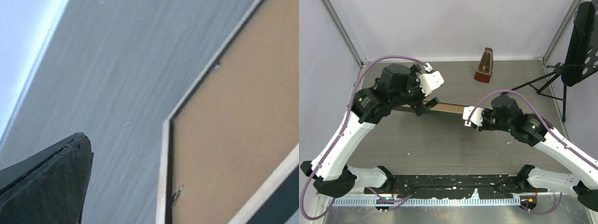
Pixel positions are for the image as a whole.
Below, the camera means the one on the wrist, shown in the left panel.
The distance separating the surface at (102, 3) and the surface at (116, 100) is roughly 168 mm.
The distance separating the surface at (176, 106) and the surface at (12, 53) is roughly 329 mm.
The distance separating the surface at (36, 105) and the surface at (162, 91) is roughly 271 mm.
